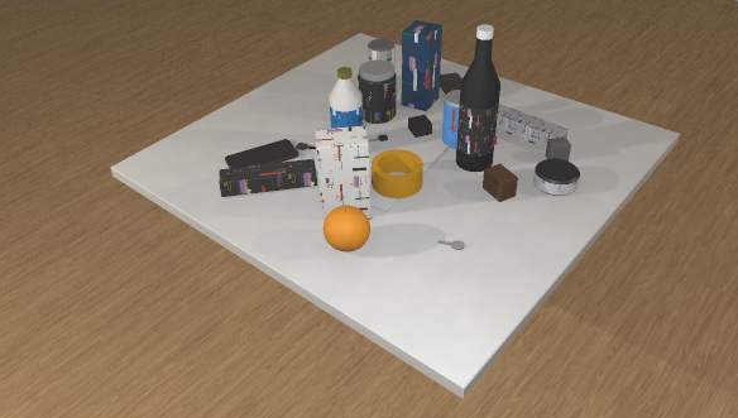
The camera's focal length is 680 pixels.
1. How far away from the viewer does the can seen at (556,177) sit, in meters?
about 1.34 m
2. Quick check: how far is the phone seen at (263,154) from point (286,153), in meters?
about 0.05 m
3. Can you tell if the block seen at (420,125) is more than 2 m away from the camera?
no
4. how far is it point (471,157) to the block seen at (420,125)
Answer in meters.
about 0.17 m
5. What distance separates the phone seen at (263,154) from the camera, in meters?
about 1.47 m
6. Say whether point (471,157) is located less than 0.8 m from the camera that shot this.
no
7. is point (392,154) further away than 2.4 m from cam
no
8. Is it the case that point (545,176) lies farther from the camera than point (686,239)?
no
